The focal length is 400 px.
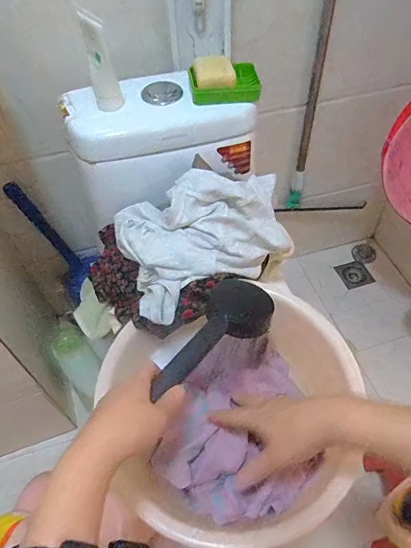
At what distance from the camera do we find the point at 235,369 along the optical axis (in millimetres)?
592

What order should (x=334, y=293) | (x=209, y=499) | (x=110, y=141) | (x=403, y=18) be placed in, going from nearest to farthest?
(x=209, y=499)
(x=110, y=141)
(x=403, y=18)
(x=334, y=293)

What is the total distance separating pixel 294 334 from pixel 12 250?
691mm

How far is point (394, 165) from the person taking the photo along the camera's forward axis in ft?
3.11

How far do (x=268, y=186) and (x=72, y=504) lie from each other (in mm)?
545

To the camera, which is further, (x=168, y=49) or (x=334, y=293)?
(x=334, y=293)

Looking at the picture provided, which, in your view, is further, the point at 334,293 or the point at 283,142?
the point at 334,293

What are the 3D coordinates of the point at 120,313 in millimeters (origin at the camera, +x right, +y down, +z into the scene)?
(-144, 67, 688)

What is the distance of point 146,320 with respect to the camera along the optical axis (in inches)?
23.47

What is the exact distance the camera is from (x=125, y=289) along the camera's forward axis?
2.224ft

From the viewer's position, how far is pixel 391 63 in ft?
3.14

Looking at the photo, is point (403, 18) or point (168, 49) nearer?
point (168, 49)

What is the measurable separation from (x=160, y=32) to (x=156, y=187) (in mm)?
288

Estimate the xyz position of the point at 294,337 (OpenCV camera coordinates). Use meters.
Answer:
(0.141, 0.100, 0.636)

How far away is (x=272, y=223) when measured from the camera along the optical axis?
663 mm

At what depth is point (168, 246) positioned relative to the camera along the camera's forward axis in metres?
0.62

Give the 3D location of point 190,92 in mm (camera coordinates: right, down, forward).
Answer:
(-25, -306, 679)

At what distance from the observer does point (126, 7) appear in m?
0.71

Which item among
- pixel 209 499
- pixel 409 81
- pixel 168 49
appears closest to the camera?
pixel 209 499

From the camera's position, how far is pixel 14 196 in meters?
0.87

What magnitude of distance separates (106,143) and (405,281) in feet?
3.79

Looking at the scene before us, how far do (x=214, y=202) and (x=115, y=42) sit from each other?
1.261 ft

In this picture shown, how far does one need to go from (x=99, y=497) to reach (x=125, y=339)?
0.28 meters
